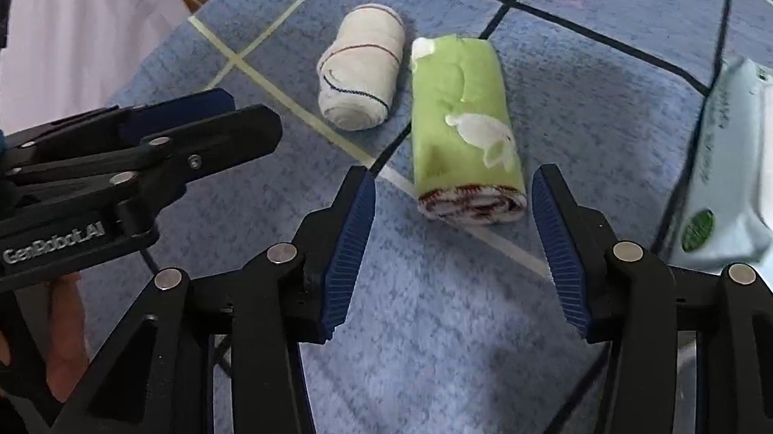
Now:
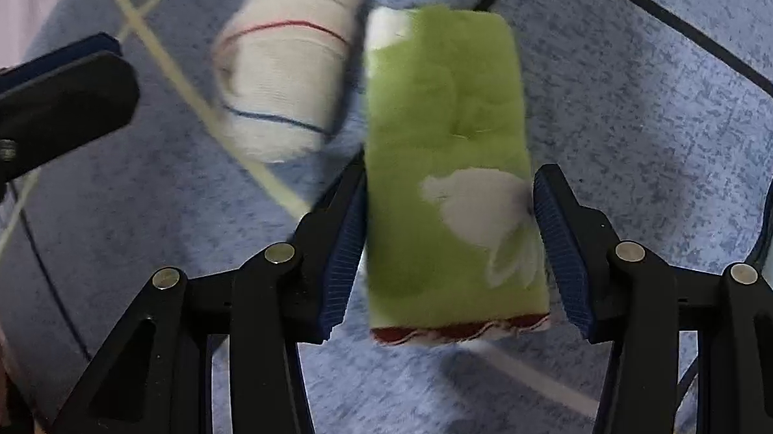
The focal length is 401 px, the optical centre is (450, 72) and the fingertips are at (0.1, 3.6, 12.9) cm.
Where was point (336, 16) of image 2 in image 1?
[393, 45]
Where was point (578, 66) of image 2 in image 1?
[540, 72]
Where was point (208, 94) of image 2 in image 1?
[303, 101]
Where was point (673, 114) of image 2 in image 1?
[605, 93]
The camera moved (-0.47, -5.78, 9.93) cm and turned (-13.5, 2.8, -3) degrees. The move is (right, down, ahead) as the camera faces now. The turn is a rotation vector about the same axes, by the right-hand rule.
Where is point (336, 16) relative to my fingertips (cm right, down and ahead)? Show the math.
Match in image 1: (393, 45)
Lens distortion: small
Corrected for the turn = (393, 45) rotated by (13.5, -2.8, 3) degrees = (374, -58)
Disparity in y = -58 − 16 = -74 px
Pixels from centre = -58 − 72 = -130 px
Depth = (focal length × move down − pixels from centre × move ahead) / disparity = (401 × (-5.78) − (-130) × 9.93) / (-74) = (-2317.78 − (-1290.9)) / (-74) = -1026.88 / (-74) = 13.9 cm
Right of the camera ≈ -4.1 cm
Down from the camera ≈ -2.0 cm
Offset = (right, down, depth) − fingertips = (-4.1, -2.0, 13.9) − (0.1, 3.6, 12.9) = (-4.2, -5.6, 1.0) cm
Between the fingers? no
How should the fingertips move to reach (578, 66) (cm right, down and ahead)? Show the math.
Match in image 1: (540, 72)
Lens distortion: small
Corrected for the turn = (540, 72) rotated by (13.5, -2.8, 3) degrees = (524, -19)
Disparity in y = -19 − 66 = -85 px
Pixels from centre = -19 − 72 = -91 px
Depth = (focal length × move down − pixels from centre × move ahead) / disparity = (401 × (-5.78) − (-91) × 9.93) / (-85) = (-2317.78 − (-903.63)) / (-85) = -1414.15 / (-85) = 16.6 cm
Right of the camera ≈ 5.6 cm
Down from the camera ≈ -0.2 cm
Offset = (right, down, depth) − fingertips = (5.6, -0.2, 16.6) − (0.1, 3.6, 12.9) = (5.5, -3.8, 3.7) cm
Between the fingers? no
